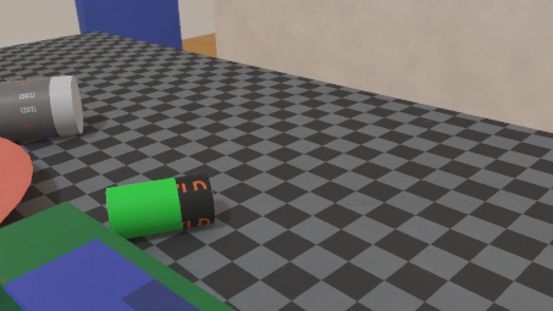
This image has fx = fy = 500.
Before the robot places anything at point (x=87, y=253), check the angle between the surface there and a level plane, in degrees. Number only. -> 0
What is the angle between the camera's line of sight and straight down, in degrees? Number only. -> 66
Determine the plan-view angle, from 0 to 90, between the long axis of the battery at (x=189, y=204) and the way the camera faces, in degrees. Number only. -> 72
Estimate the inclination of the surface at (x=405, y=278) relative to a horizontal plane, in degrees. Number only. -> 0
